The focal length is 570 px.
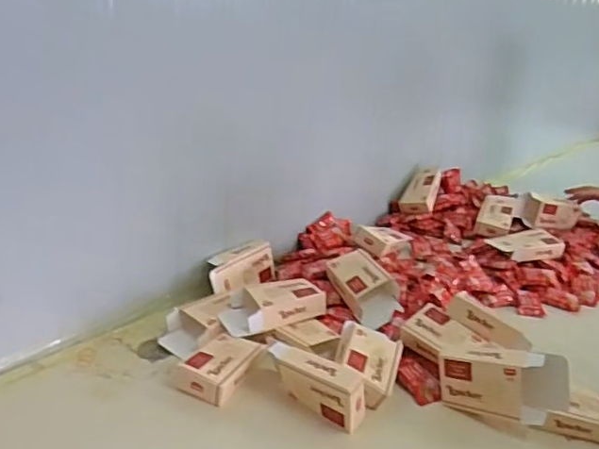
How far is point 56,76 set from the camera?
0.76 metres

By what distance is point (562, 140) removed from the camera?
83.51 inches

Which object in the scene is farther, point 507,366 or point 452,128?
point 452,128

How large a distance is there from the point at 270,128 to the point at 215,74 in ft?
0.50

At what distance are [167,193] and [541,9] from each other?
140.3 cm

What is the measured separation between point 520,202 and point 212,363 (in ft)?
2.93

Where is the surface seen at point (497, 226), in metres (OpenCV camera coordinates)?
(0.424, 0.005, 1.218)

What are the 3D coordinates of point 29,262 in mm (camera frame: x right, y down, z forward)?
(-364, 51, 775)

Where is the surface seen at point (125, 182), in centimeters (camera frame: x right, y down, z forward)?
(-25.8, -6.2, 85.2)

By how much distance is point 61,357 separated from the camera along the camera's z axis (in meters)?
0.78

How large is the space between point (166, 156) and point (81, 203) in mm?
144

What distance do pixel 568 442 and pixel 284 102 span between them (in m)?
0.69

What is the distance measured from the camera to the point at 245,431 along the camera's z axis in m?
0.67

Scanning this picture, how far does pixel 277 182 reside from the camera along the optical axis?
1.05m

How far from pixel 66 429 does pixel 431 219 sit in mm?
860

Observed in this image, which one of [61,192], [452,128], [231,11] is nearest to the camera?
[61,192]

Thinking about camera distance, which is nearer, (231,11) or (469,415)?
(469,415)

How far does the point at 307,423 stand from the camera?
68.6cm

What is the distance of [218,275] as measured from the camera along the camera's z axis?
0.91m

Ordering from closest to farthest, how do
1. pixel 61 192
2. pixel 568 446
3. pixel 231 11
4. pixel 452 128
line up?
1. pixel 568 446
2. pixel 61 192
3. pixel 231 11
4. pixel 452 128

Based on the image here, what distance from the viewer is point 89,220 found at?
82.8cm

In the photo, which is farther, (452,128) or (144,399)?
(452,128)

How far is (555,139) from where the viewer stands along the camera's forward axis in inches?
82.00
